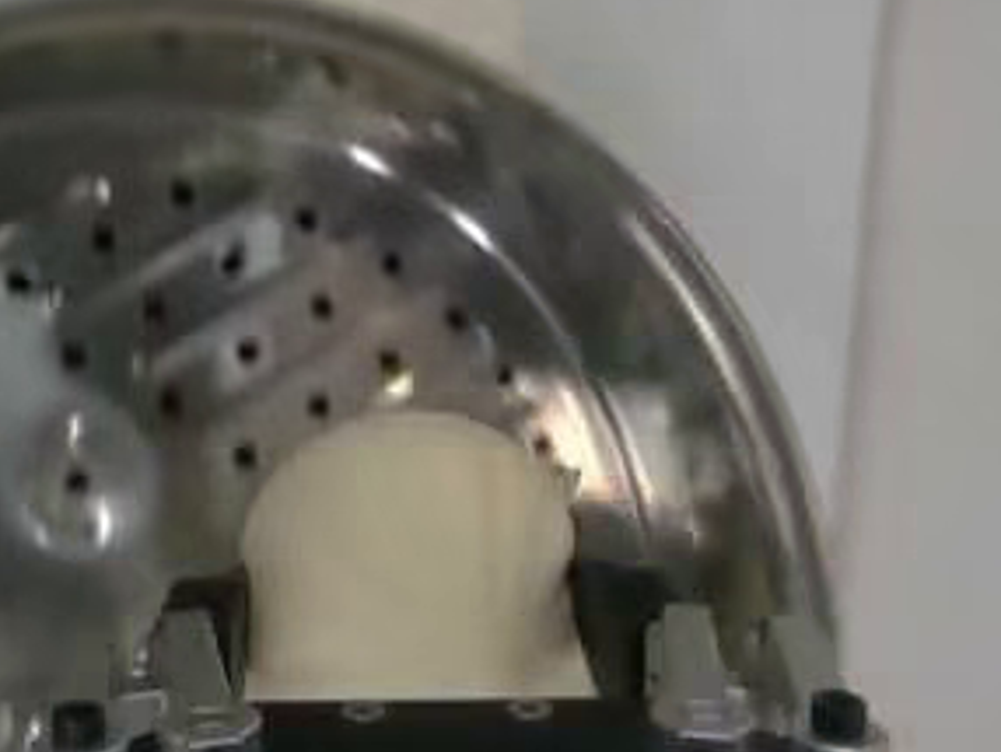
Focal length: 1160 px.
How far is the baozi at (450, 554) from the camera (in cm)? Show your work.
Real size ~ 6.6 cm
Opposite edges: (243, 560), (572, 552)
Apparent size = sqrt((572 - 243)**2 + (560 - 552)**2) = 329 px
Depth = focal length * real size / apparent size = 1160 * 6.6 / 329 = 23.3 cm
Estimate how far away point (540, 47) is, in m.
0.526
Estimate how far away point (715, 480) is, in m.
0.292
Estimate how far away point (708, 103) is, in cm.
55.2
